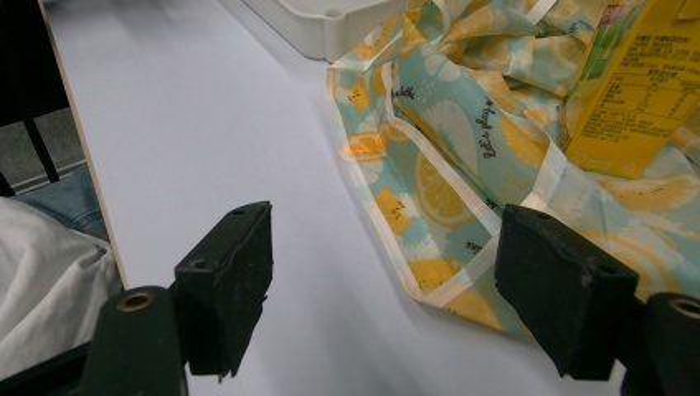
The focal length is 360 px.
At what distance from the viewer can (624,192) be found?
0.171 metres

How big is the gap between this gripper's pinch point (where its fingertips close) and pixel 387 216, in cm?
6.6

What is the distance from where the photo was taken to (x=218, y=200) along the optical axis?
198 mm

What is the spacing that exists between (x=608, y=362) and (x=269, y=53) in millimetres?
297

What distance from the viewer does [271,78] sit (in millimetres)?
272

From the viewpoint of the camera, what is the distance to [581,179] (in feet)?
0.405

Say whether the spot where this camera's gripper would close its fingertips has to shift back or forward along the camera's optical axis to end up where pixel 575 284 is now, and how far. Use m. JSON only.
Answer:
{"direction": "back", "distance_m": 0.043}

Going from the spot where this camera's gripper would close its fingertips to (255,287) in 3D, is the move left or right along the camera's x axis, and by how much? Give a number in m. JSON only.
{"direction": "left", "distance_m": 0.031}

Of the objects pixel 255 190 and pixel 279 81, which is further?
pixel 279 81

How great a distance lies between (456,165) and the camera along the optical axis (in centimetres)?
16.7

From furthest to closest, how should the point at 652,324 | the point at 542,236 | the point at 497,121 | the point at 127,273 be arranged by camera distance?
the point at 127,273, the point at 497,121, the point at 542,236, the point at 652,324

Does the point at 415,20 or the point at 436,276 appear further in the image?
the point at 415,20

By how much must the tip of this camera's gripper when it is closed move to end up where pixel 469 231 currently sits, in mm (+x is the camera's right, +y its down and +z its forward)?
(44, 6, 43)

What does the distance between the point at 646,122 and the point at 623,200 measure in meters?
0.040

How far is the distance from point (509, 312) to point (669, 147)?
15.9 cm

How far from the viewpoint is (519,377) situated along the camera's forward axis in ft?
0.441

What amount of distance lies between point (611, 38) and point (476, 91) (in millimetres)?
79

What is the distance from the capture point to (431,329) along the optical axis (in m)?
0.147

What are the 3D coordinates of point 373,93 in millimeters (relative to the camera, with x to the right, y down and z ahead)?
(16, -68, 230)

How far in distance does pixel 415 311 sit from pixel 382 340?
19mm

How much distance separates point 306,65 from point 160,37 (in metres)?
0.150

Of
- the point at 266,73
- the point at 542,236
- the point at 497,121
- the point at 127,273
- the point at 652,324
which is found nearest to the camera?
the point at 652,324

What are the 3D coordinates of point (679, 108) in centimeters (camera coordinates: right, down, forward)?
(15.1, -4.2, 16.3)

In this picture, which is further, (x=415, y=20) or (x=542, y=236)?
(x=415, y=20)

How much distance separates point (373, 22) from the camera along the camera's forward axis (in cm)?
27.6

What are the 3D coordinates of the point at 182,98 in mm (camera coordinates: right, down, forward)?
(-121, -74, 261)

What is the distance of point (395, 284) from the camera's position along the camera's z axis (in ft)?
0.527
